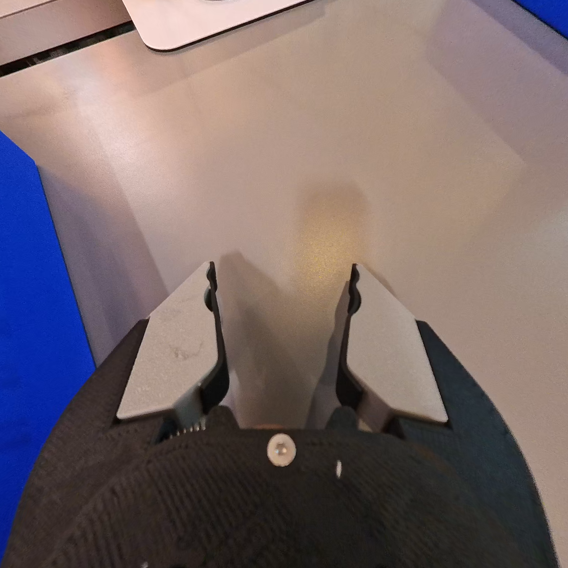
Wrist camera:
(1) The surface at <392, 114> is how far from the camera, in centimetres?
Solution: approx. 20.5 cm
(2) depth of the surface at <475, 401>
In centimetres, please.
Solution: approx. 6.3 cm
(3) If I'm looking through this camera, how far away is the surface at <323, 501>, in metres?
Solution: approx. 0.043 m
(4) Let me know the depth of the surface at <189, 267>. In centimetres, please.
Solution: approx. 17.0 cm
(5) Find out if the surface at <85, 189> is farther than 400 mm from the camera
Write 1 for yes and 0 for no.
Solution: 0
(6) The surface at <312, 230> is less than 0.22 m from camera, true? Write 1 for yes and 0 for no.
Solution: 1
